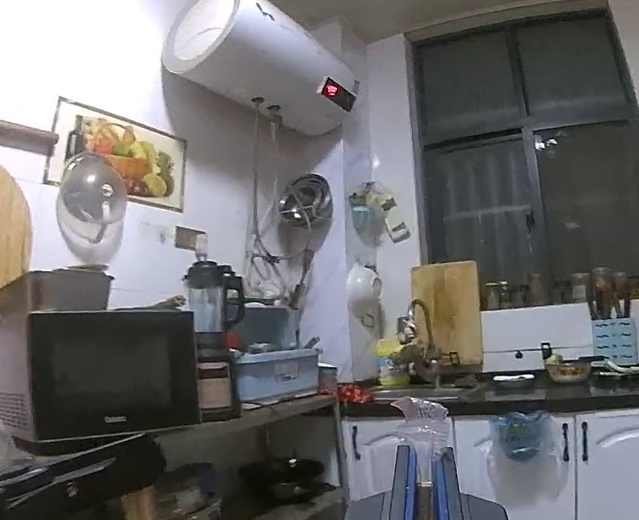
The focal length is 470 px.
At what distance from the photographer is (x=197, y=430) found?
1142 mm

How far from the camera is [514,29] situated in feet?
7.498

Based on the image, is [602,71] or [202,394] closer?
[202,394]

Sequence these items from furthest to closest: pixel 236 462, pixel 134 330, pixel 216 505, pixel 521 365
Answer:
1. pixel 521 365
2. pixel 236 462
3. pixel 216 505
4. pixel 134 330

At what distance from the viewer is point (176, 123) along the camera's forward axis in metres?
1.743

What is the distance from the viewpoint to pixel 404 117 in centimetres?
241.3

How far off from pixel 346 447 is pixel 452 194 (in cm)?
140.1

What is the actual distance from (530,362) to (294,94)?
5.015 feet

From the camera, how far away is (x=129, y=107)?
1563mm

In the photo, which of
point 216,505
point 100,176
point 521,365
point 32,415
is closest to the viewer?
point 32,415

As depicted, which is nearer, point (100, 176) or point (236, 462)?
point (100, 176)

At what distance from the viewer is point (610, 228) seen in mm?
1846

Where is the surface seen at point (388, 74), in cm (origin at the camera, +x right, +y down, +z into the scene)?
(34.0, -105.7, 251.4)

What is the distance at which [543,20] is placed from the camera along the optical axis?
218.1cm

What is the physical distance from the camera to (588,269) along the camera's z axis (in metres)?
1.869

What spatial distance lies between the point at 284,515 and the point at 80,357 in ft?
2.874

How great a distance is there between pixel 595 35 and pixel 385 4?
1.136 m

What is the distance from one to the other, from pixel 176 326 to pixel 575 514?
1.335 meters

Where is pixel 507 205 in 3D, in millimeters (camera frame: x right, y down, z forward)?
(912, -292, 2198)

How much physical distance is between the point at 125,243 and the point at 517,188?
1.777 metres

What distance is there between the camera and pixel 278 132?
7.094ft

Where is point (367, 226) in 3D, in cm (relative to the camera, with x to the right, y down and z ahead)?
(23.0, -16.4, 227.5)
